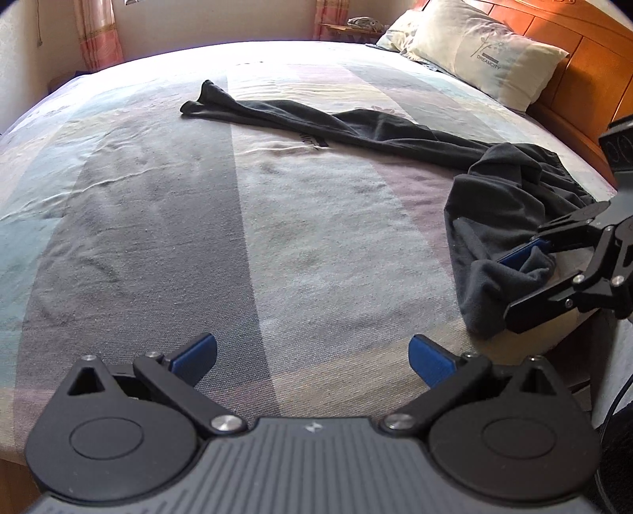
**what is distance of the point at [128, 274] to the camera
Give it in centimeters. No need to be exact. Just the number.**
22

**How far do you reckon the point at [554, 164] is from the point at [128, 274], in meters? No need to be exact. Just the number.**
0.77

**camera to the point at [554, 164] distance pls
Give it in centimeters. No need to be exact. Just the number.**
46

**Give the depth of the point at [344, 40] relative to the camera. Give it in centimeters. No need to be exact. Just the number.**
171

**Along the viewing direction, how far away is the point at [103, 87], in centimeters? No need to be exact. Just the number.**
65

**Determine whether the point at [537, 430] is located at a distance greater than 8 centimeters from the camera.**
Nope.

